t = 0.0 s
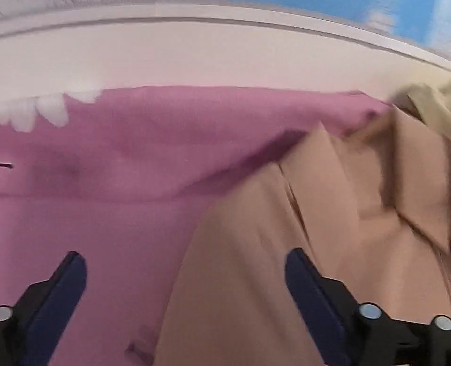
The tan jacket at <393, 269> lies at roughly 9.0 inches from the camera.
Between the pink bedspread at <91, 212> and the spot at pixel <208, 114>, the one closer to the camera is the pink bedspread at <91, 212>.
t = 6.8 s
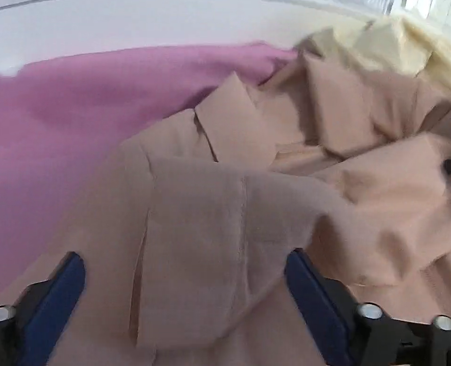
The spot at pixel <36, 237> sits 7.5 inches from the camera.
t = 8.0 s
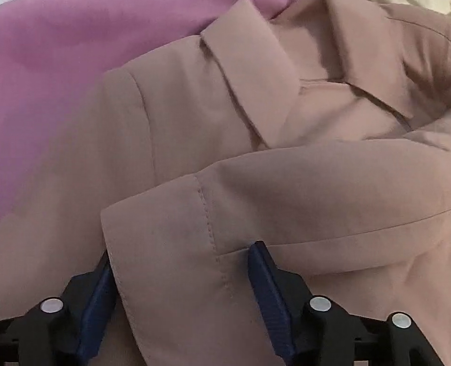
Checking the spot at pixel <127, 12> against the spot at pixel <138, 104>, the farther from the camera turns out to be the spot at pixel <127, 12>.
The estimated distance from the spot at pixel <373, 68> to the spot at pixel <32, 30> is 12.6 inches.
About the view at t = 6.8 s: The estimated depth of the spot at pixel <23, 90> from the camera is 9.9 inches.
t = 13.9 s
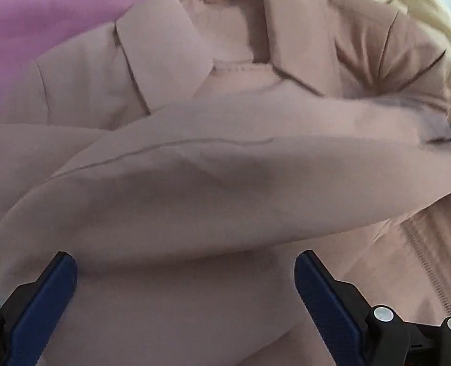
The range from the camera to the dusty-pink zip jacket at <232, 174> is 4.3 inches.
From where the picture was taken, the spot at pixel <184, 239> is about 4.2 inches away.
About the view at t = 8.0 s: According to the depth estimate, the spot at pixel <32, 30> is 7.9 inches from the camera.
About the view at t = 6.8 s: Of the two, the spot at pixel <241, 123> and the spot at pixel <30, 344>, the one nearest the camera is the spot at pixel <30, 344>.
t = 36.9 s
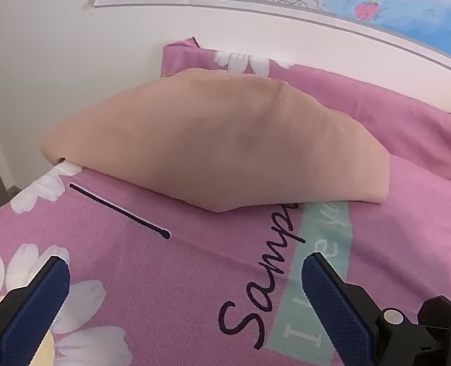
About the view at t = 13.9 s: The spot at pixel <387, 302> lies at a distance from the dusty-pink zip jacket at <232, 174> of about 5.1 inches.
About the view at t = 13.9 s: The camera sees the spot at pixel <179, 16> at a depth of 7.6 inches.
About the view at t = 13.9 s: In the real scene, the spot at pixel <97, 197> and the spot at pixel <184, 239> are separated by 1.4 inches, point to point.
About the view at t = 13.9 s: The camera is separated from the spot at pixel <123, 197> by 4.1 inches.
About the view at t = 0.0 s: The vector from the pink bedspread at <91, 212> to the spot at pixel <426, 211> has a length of 13.1 inches.
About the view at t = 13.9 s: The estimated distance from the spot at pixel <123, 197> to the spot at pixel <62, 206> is 1.0 inches.
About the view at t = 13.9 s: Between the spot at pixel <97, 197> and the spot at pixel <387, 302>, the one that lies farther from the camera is the spot at pixel <387, 302>.
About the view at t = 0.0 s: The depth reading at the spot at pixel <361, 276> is 8.6 inches.
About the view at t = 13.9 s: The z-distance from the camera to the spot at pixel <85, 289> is 4.0 inches.
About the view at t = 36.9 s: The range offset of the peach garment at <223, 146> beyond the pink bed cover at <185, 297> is 2.3 inches.
